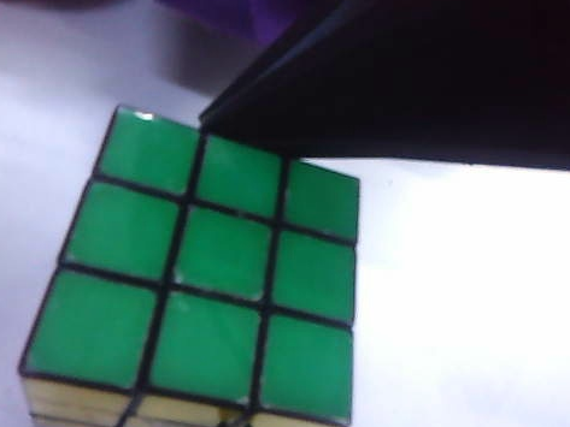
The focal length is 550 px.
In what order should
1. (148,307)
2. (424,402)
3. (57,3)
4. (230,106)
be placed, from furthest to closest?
(57,3) → (424,402) → (230,106) → (148,307)

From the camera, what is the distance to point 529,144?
111 millimetres

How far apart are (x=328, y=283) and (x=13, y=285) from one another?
0.288 ft

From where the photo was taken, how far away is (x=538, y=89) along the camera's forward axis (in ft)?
0.350

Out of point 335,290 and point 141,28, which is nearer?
point 335,290

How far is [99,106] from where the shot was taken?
182 mm

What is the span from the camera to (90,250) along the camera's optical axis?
0.309 ft

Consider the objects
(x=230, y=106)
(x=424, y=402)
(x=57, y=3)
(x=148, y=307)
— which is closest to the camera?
(x=148, y=307)

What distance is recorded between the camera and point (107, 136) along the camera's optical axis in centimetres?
10.6

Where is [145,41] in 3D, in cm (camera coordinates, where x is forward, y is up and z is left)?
(20.4, 6.4, 5.2)

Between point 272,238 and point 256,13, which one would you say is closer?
point 272,238

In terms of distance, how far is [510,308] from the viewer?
0.197m

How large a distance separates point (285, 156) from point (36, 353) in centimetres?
6.0

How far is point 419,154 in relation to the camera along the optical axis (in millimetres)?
115

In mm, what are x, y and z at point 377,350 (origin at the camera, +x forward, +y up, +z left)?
(170, -43, -29)

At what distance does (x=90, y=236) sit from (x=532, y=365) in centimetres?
15.6

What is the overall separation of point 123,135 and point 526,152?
0.080 meters

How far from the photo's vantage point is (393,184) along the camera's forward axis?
0.209 metres

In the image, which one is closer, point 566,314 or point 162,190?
point 162,190

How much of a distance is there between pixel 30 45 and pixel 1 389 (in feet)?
0.376

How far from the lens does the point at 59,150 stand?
0.553ft

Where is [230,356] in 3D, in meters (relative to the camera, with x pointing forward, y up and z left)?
(0.093, -0.024, 0.009)

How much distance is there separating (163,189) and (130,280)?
19mm
